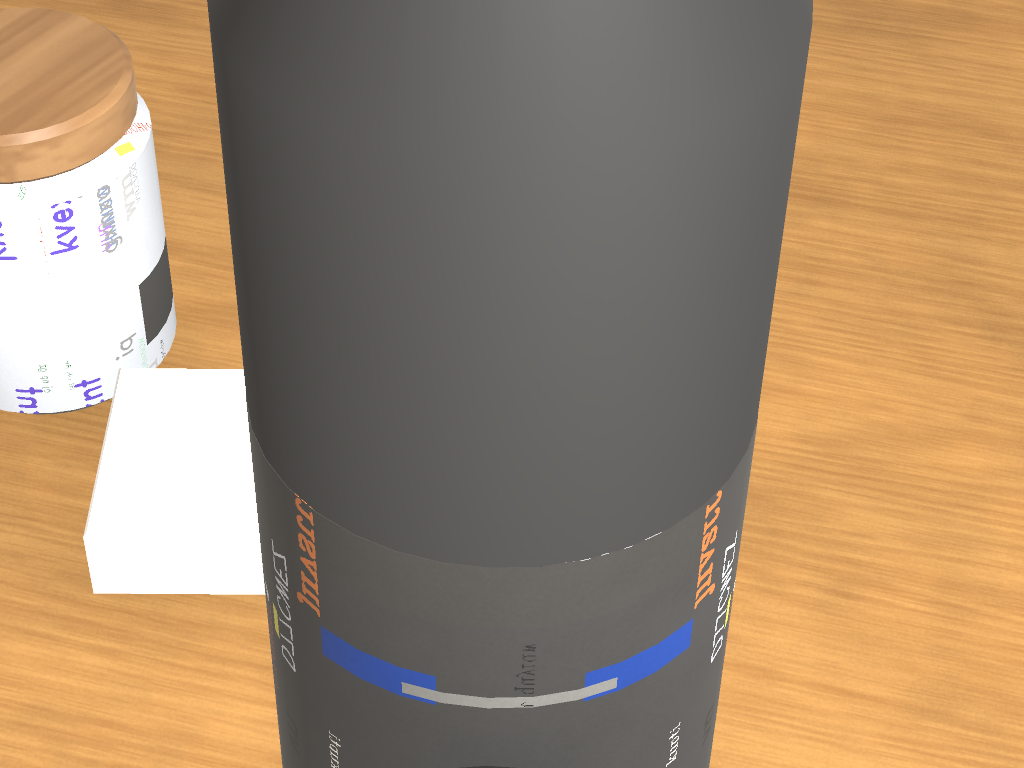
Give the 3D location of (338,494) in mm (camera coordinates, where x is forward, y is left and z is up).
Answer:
(307, 27, -17)

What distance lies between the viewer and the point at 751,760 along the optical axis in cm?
47.1

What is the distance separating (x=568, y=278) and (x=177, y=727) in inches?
9.65

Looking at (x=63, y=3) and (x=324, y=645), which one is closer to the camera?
(x=324, y=645)

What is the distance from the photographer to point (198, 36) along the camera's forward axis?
70.3 cm

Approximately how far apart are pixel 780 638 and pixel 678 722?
0.149 metres

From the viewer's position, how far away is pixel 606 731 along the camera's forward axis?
1.117 feet

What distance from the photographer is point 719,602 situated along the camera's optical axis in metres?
0.346

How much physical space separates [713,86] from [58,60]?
0.297 metres

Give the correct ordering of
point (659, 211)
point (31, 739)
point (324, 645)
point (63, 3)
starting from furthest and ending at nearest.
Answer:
1. point (63, 3)
2. point (31, 739)
3. point (324, 645)
4. point (659, 211)

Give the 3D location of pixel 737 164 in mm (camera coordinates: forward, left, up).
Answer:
(271, -31, 30)

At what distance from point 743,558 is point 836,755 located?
6.6cm

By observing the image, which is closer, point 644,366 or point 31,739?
point 644,366

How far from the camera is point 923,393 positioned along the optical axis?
569 millimetres

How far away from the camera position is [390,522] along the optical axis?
305mm

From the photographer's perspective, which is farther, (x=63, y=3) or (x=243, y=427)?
(x=63, y=3)

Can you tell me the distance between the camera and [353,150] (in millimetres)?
260

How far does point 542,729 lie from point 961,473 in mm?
244

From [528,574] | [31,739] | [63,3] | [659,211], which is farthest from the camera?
[63,3]

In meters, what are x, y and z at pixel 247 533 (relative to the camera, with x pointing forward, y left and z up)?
(0.492, 0.066, -0.037)

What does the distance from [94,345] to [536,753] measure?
0.243m

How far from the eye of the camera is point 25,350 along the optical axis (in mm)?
532

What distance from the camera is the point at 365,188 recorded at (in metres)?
0.263
